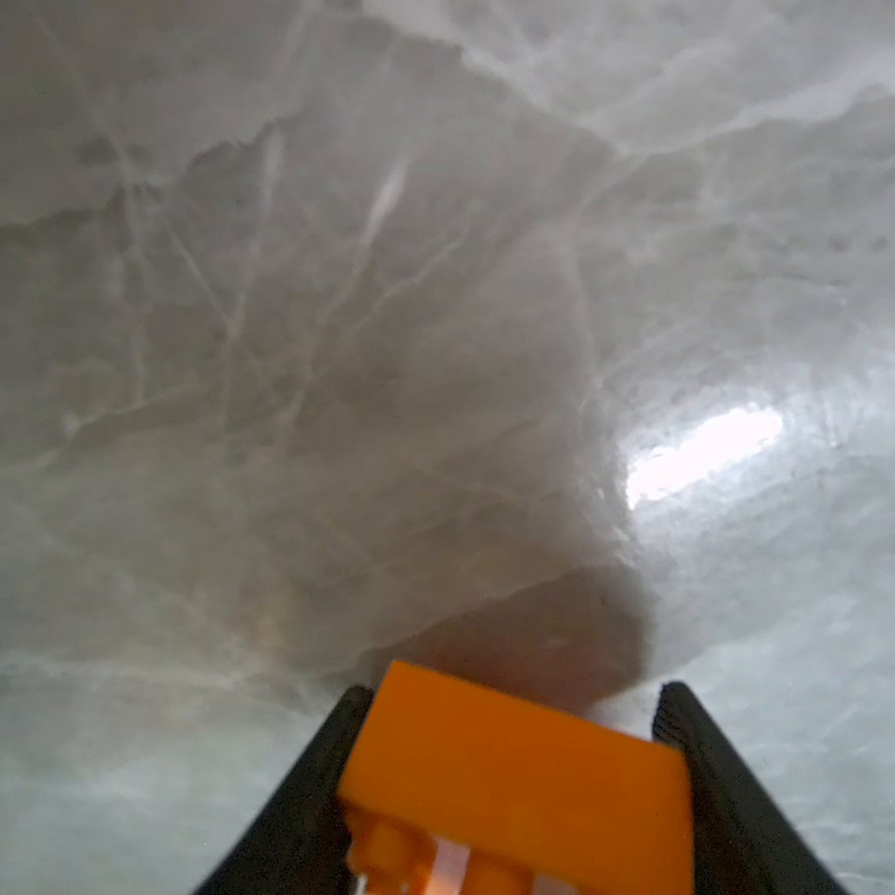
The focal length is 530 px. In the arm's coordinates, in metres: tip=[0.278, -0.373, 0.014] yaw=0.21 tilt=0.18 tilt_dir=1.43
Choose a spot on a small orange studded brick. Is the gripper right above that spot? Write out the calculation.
Small orange studded brick: pixel (511, 777)
Going straight down, the gripper lands at: (509, 682)
Offset right in the picture ≈ -0.001 m
Offset up in the picture ≈ 0.014 m, after correcting for the viewing angle (in raw pixels, the point is below the landing spot)
Picture right, in the arm's axes = (cos(yaw), sin(yaw)) = (cos(0.21), sin(0.21)) = (0.978, 0.208)
Picture up, in the arm's axes = (-sin(yaw), cos(yaw)) = (-0.208, 0.978)
Move = offset right * picture right + offset up * picture up = -0.001 * (0.978, 0.208) + 0.014 * (-0.208, 0.978) = (-0.004, 0.013) m
New position = tip + move = (0.278, -0.373) + (-0.004, 0.013) = (0.274, -0.360) m
Distance to move = sqrt((-0.004)^2 + 0.013^2) = 0.014 m
Lined up (within 0.02 m)? 0.014 < 0.02, so yes
